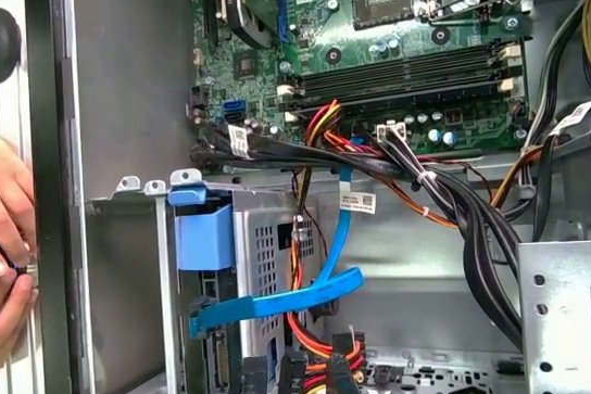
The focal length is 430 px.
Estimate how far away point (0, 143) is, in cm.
46.3
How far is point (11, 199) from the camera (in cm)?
42.4
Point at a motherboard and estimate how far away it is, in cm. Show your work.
Position in the image: (403, 29)
Endpoints: (194, 44), (523, 46)
Size in the image = sqrt((523 - 194)^2 + (46 - 44)^2) = 329 px
Real size ≈ 24.6 cm
Distance = focal length * real size / size in the image = 430 * 24.6 / 329 = 32.2 cm
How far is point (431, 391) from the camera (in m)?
0.267
